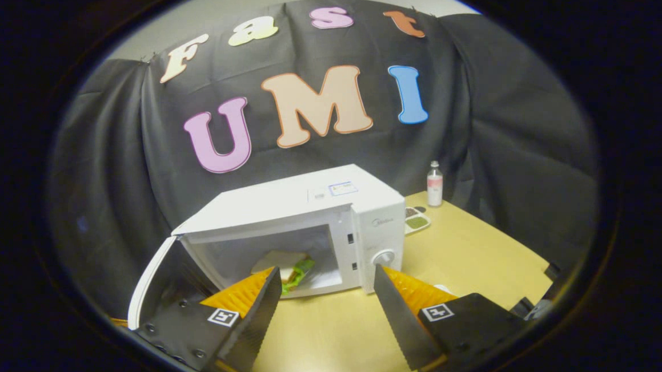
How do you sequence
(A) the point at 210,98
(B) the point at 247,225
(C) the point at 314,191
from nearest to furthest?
(B) the point at 247,225 → (C) the point at 314,191 → (A) the point at 210,98

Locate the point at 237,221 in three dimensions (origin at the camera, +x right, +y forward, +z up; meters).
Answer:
(-0.152, 0.265, -0.064)

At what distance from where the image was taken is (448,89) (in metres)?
0.615

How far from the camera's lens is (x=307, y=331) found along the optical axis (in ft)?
0.796

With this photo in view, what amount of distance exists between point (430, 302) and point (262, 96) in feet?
2.355

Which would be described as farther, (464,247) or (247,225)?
(464,247)

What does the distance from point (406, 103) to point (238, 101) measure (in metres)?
0.652

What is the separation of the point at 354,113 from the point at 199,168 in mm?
656

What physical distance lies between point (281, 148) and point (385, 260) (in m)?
0.535

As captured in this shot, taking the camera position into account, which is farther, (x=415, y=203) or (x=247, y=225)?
(x=415, y=203)

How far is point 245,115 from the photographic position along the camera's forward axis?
566 mm

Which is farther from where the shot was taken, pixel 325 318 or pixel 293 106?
pixel 293 106

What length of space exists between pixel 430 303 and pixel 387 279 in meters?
0.041

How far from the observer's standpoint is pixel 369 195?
0.950 feet

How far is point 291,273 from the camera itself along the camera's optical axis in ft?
1.116

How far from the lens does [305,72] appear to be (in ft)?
1.784

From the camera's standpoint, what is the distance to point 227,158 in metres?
0.609

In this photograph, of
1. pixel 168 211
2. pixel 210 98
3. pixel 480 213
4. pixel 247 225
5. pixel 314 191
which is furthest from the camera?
pixel 480 213

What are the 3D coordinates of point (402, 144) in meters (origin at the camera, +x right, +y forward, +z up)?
(0.293, 0.694, 0.194)

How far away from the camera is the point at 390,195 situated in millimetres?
274

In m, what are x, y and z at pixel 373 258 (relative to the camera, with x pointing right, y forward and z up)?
(0.072, 0.277, -0.135)

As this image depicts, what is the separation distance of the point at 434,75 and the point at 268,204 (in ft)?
3.039

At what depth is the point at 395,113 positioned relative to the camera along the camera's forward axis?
2.113ft
